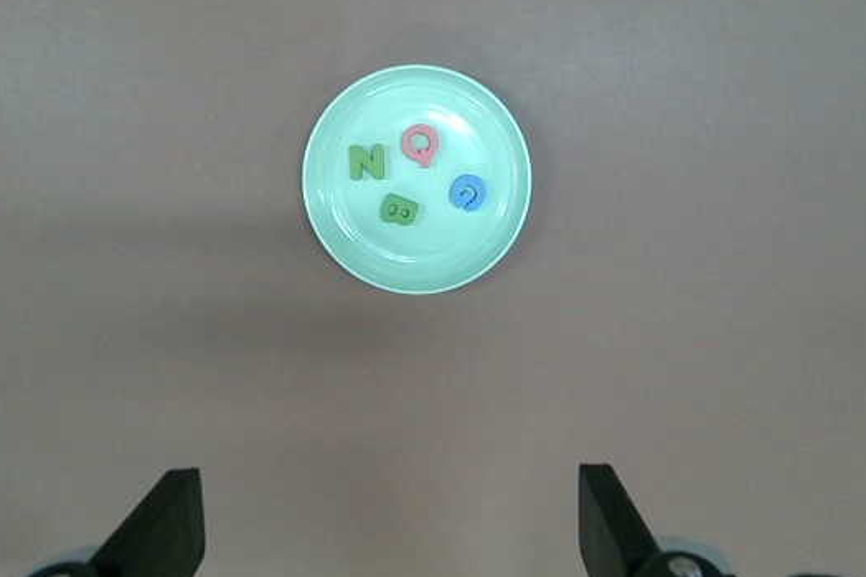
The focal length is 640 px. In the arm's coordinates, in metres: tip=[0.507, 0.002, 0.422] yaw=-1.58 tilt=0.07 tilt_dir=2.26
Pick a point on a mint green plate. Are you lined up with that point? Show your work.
Mint green plate: at (416, 159)
Where the gripper would land: (442, 234)
Error right in the image ≈ -0.023 m
Error up in the image ≈ 0.068 m
Image right, in the arm's axes = (cos(yaw), sin(yaw)) = (cos(-1.58), sin(-1.58)) = (-0.009, -1.000)
Image up, in the arm's axes = (-sin(yaw), cos(yaw)) = (1.000, -0.009)
Move = error right * image right + error up * image up = -0.023 * (-0.009, -1.000) + 0.068 * (1.000, -0.009) = (0.068, 0.022) m
Target = tip + move = (0.507, 0.002) + (0.068, 0.022) = (0.575, 0.024) m
Length of the move = sqrt(0.068^2 + 0.022^2) = 0.071 m
Lined up (within 0.02 m)? 0.071 >= 0.02, so no
